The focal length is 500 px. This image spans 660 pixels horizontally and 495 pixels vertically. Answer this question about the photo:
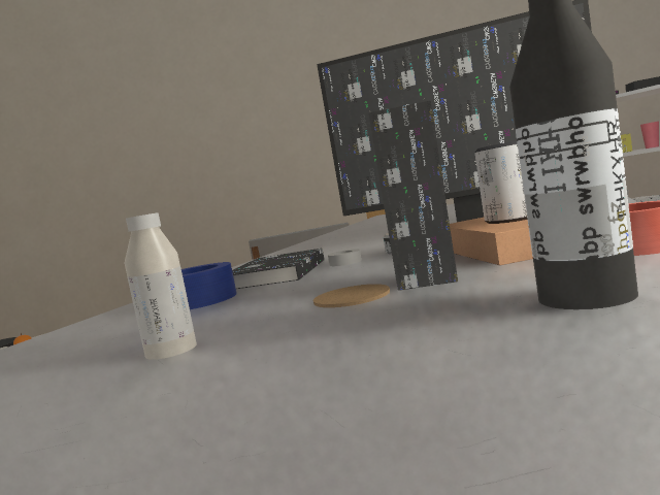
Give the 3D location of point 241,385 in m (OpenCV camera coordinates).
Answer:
(-0.064, 0.100, 0.363)

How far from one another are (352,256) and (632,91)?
166.3 cm

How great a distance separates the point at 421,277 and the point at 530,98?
246 millimetres

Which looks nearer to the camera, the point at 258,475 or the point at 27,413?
the point at 258,475

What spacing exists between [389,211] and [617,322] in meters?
0.27

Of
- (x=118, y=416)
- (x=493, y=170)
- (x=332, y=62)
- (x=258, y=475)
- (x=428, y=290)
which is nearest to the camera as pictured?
(x=258, y=475)

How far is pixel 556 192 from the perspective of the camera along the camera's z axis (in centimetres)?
39.2

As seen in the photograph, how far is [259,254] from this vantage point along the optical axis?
2071 mm

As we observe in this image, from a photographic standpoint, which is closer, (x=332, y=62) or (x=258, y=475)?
(x=258, y=475)

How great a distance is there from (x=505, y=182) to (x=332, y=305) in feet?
1.04

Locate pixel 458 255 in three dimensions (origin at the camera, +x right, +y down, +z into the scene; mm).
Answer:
(193, 12, 757)

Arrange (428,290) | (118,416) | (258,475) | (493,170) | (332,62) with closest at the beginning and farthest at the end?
(258,475) → (118,416) → (428,290) → (493,170) → (332,62)

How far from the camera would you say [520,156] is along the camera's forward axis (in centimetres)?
42.1

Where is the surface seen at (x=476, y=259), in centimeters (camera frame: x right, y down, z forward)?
(20.2, 1.6, 69.2)

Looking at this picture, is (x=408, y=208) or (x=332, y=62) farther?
(x=332, y=62)

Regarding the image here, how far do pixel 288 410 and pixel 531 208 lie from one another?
10.18 inches

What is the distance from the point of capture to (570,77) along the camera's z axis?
0.37m

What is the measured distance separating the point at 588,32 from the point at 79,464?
0.45m

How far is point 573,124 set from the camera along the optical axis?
0.38 meters

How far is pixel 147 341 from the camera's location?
0.47 m

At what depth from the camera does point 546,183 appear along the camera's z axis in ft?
1.30

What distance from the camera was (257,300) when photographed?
0.68 meters

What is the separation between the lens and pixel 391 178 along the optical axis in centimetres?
57.0
